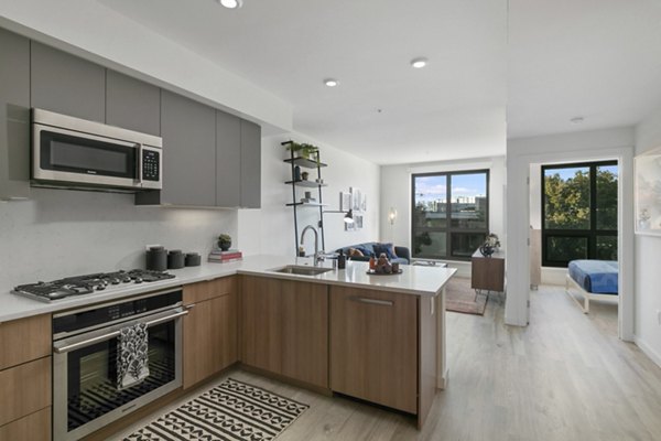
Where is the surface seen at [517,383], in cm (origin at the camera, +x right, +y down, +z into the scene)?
(149, 130, 258)

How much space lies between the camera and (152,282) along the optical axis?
2084 mm

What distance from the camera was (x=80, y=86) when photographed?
1965mm

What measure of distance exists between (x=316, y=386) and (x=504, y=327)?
8.74 feet

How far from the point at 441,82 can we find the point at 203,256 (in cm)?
276

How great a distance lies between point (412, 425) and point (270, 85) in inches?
116

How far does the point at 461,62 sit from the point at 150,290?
110 inches

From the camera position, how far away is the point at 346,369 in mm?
2230

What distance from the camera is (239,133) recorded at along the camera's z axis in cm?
312

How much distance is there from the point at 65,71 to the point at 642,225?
16.1ft

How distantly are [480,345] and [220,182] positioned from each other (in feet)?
10.0

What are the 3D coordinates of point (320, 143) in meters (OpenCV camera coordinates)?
(-0.17, -1.25, 5.30)

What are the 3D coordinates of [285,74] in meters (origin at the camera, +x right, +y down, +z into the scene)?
(-0.39, -1.27, 2.81)

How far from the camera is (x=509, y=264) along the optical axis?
405cm

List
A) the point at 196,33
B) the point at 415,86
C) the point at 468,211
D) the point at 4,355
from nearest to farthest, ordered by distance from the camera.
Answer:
the point at 4,355
the point at 196,33
the point at 415,86
the point at 468,211

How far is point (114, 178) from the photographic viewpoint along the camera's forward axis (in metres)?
2.12

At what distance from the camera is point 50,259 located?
6.83 feet

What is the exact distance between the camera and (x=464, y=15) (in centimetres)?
197

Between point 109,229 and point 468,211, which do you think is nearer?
point 109,229

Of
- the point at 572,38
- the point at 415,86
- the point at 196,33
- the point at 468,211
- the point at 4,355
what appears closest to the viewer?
the point at 4,355

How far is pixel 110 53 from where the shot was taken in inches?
78.2

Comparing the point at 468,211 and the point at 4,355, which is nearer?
the point at 4,355

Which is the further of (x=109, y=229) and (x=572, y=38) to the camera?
(x=109, y=229)
